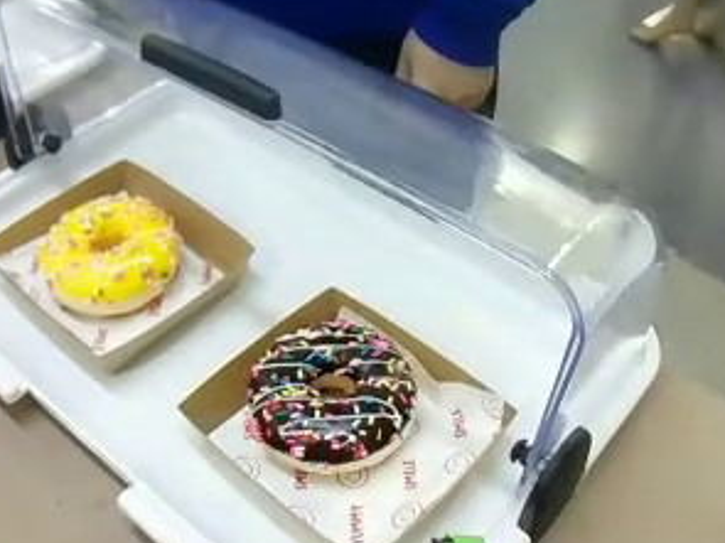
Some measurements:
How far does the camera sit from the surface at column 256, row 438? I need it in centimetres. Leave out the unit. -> 48.7
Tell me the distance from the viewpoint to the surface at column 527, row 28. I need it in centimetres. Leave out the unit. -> 266.1
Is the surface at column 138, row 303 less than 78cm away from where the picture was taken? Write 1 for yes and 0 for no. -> 1
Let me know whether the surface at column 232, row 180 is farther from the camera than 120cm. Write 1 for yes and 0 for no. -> 0
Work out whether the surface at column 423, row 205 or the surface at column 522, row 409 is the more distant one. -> surface at column 522, row 409
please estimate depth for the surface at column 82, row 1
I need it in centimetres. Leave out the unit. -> 49.7
